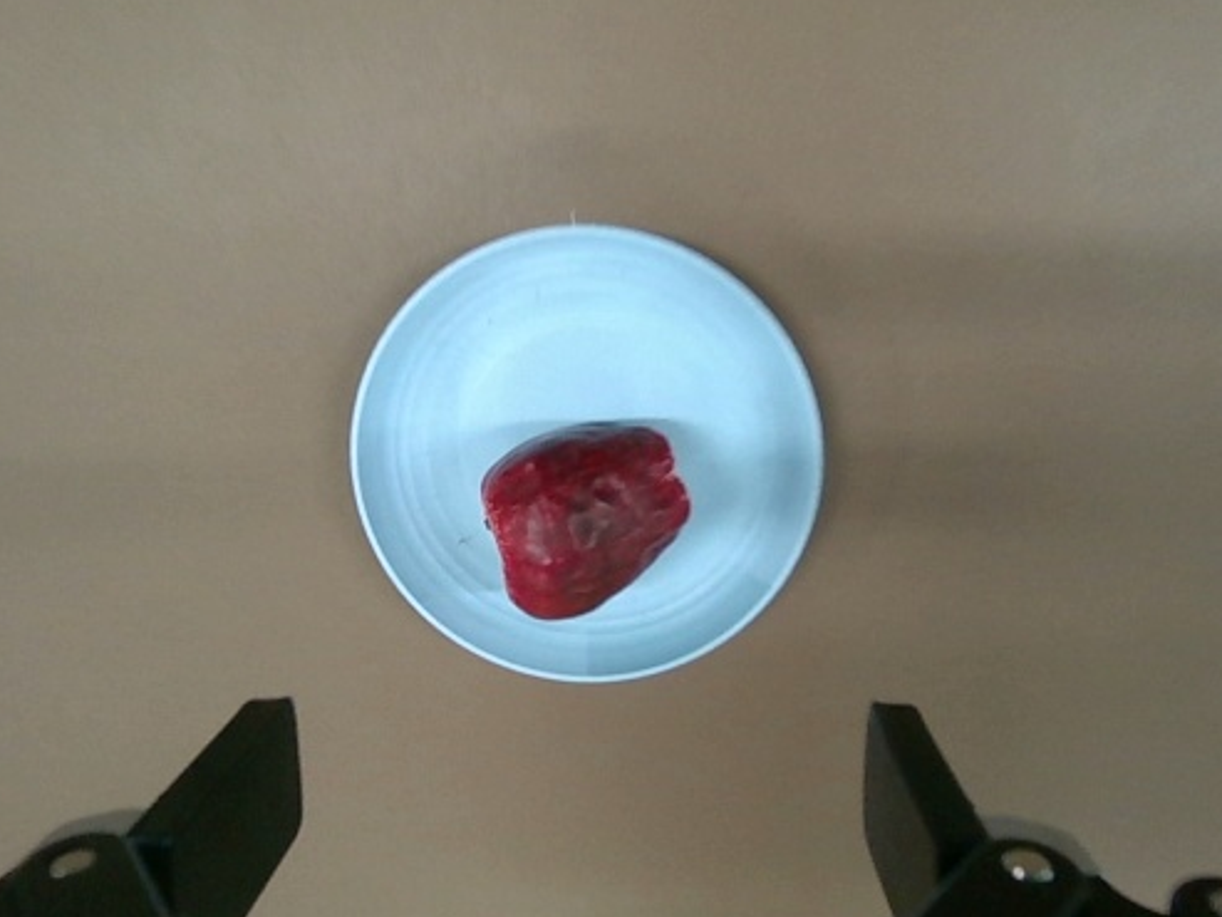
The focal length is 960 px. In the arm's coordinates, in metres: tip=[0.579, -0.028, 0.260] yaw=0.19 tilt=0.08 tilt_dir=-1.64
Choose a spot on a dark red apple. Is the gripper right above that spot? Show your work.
Dark red apple: pixel (588, 499)
Going straight down, the gripper lands at: (627, 465)
Offset right in the picture ≈ -0.014 m
Offset up in the picture ≈ -0.010 m
Picture right, in the arm's axes = (cos(yaw), sin(yaw)) = (cos(0.19), sin(0.19)) = (0.982, 0.189)
Picture up, in the arm's axes = (-sin(yaw), cos(yaw)) = (-0.189, 0.982)
Move = offset right × picture right + offset up × picture up = -0.014 × (0.982, 0.189) + (-0.010) × (-0.189, 0.982) = (-0.012, -0.012) m
New position = tip + move = (0.579, -0.028) + (-0.012, -0.012) = (0.567, -0.040) m
Length of the move = √((-0.012)² + (-0.012)²) = 0.017 m
Lined up (within 0.02 m)? 0.017 < 0.02, so yes
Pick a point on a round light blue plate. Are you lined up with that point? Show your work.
Round light blue plate: pixel (561, 325)
Going straight down, the gripper lands at: (627, 465)
Offset right in the picture ≈ -0.029 m
Offset up in the picture ≈ 0.051 m
Picture right, in the arm's axes = (cos(yaw), sin(yaw)) = (cos(0.19), sin(0.19)) = (0.982, 0.189)
Picture up, in the arm's axes = (-sin(yaw), cos(yaw)) = (-0.189, 0.982)
Move = offset right × picture right + offset up × picture up = -0.029 × (0.982, 0.189) + 0.051 × (-0.189, 0.982) = (-0.038, 0.045) m
New position = tip + move = (0.579, -0.028) + (-0.038, 0.045) = (0.541, 0.017) m
Length of the move = √((-0.038)² + 0.045²) = 0.059 m
Lined up (within 0.02 m)? 0.059 ≥ 0.02, so no
